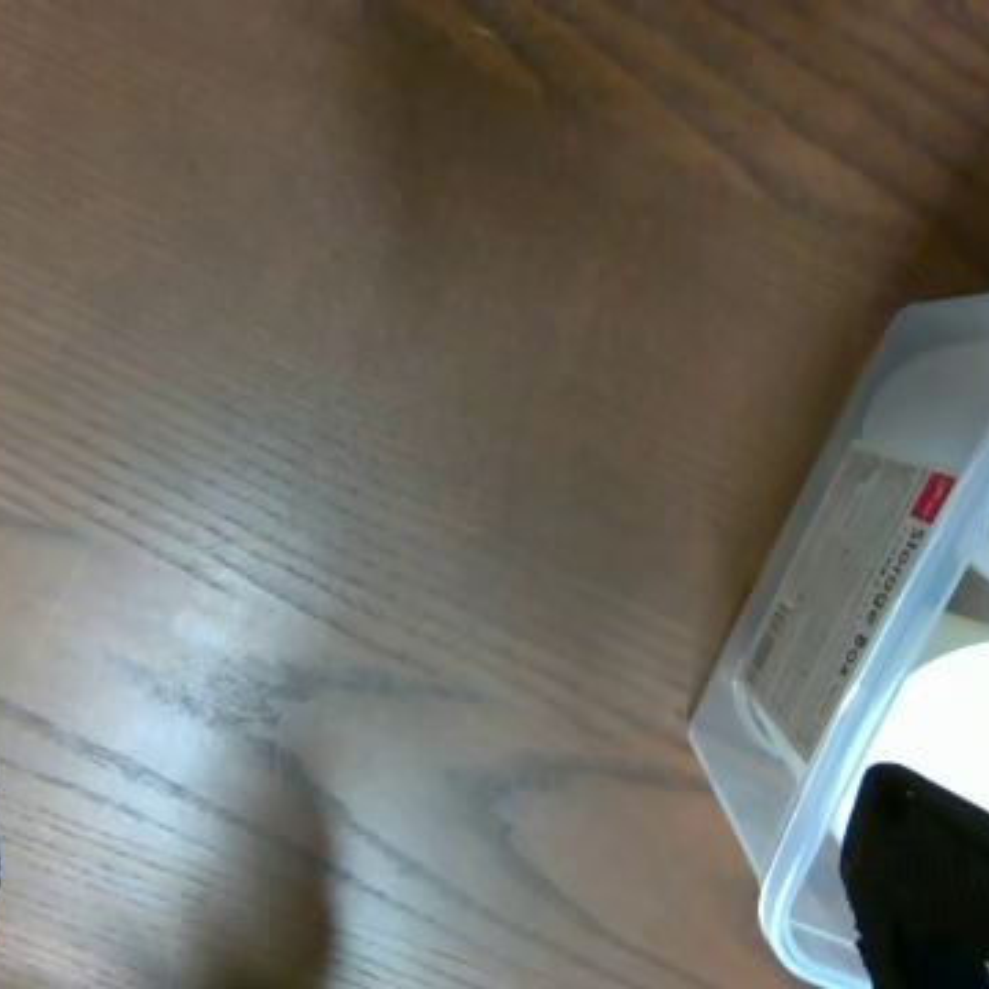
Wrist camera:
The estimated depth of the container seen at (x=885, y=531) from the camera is 223 millimeters.
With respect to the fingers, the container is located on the right.
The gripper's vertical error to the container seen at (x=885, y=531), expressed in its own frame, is 34 millimeters down.
